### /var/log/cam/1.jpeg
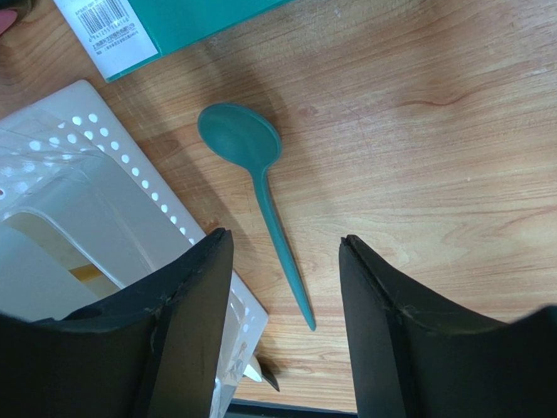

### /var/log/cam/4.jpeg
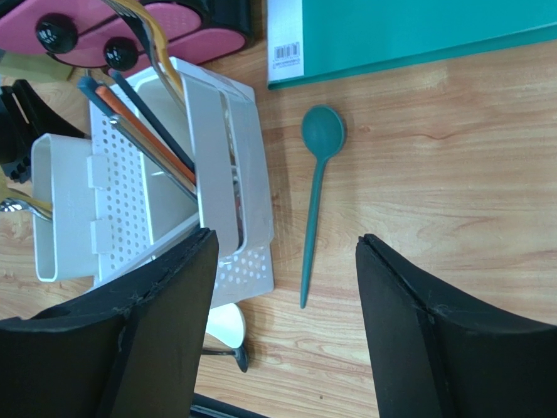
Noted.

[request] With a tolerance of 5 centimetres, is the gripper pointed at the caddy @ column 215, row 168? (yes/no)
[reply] no
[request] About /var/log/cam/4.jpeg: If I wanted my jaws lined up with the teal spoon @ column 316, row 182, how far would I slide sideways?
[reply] It comes to 2.7 centimetres right.
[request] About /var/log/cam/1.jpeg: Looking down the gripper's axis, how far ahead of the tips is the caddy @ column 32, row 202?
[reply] I'd say 1.1 centimetres.
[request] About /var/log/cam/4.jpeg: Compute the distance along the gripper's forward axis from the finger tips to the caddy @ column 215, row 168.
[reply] Around 10.0 centimetres forward.
